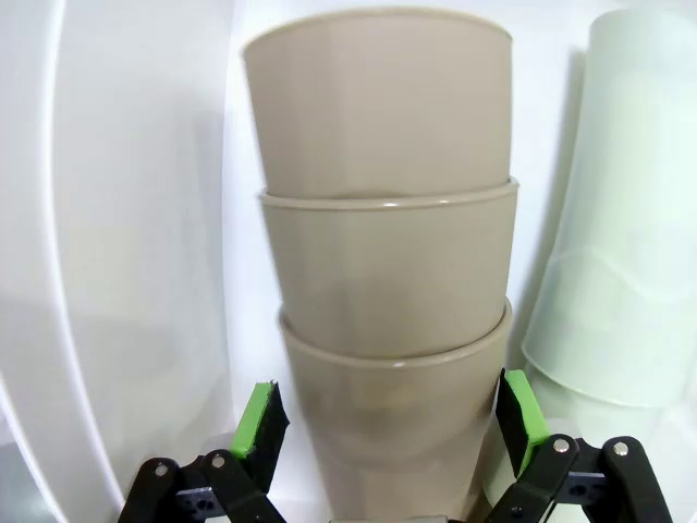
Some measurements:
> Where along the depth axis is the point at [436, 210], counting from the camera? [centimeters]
approximately 8.8 cm
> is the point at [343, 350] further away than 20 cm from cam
no
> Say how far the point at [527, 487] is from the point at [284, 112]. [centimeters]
approximately 10.3 cm
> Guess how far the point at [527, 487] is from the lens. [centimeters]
approximately 7.1 cm
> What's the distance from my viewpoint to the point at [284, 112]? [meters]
approximately 0.090 m
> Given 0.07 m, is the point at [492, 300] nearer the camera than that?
no
